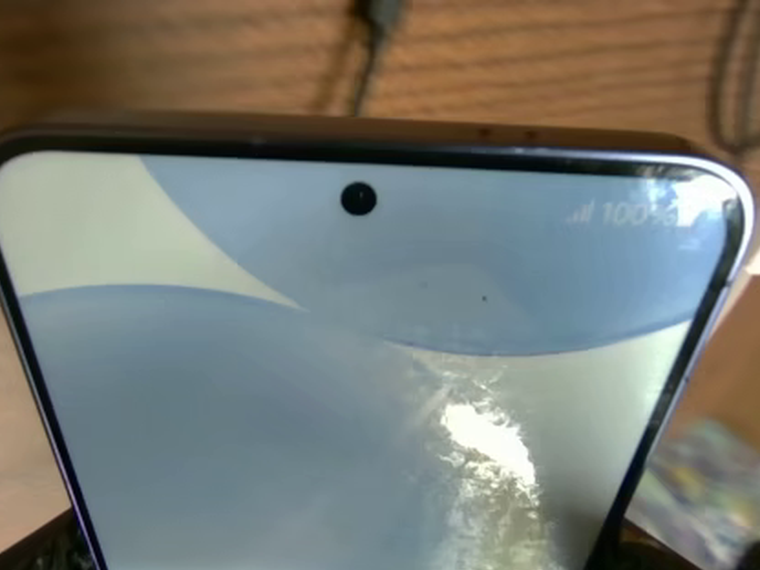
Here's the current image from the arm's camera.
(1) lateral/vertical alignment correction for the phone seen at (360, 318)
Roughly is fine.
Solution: right by 1 mm, up by 45 mm
